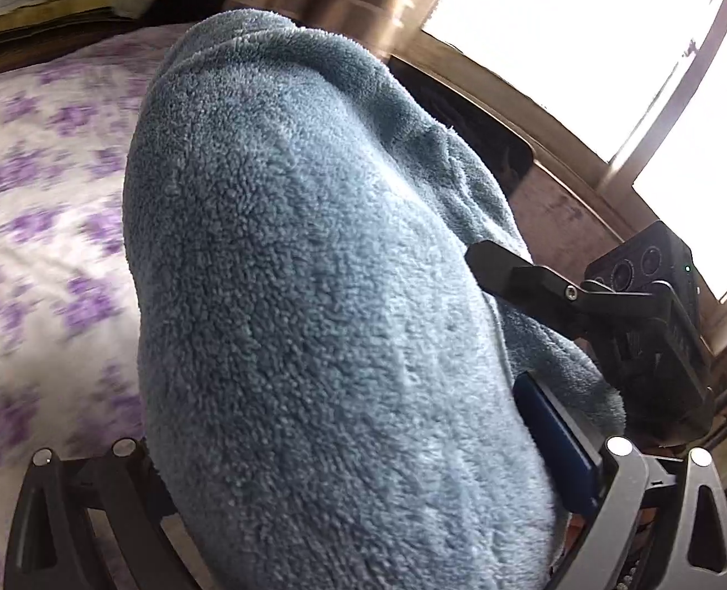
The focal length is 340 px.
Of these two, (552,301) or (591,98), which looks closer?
(552,301)

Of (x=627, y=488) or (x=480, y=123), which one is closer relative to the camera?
(x=627, y=488)

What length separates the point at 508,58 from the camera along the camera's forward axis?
535 mm

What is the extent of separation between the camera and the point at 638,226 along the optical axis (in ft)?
1.790

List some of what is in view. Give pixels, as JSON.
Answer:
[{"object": "bright window", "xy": [625, 56]}]

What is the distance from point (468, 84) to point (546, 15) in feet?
0.861

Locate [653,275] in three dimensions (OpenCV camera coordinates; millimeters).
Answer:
(160, -9, 137)

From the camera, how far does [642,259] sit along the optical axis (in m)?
0.149

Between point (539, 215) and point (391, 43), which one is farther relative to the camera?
point (539, 215)

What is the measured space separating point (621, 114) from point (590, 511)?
0.778 metres

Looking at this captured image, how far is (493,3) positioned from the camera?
0.476 meters

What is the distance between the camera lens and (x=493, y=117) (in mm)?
468

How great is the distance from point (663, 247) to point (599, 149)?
1.953ft

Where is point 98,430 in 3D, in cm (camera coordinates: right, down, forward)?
(-14.6, 7.6, 13.4)

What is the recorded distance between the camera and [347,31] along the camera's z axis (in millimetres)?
335

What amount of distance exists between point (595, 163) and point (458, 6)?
437 millimetres

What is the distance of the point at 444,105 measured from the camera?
1.590 feet

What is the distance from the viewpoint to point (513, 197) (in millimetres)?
538
